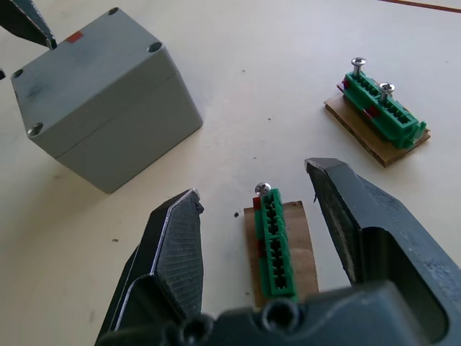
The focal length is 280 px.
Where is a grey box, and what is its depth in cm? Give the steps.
Pixel: (100, 97)
Opposite edges: (40, 147), (172, 59)
Size in pixels = sqrt((172 - 40)^2 + (147 - 59)^2) = 159 px
Physical size: about 7.7 cm
Distance from the camera = focal length * physical size / size in pixels = 280 * 7.7 / 159 = 13.6 cm
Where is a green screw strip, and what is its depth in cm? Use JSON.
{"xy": [275, 245], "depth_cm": 11.6}
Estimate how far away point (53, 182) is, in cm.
19.1
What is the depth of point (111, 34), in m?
0.157
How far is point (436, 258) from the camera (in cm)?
6.0
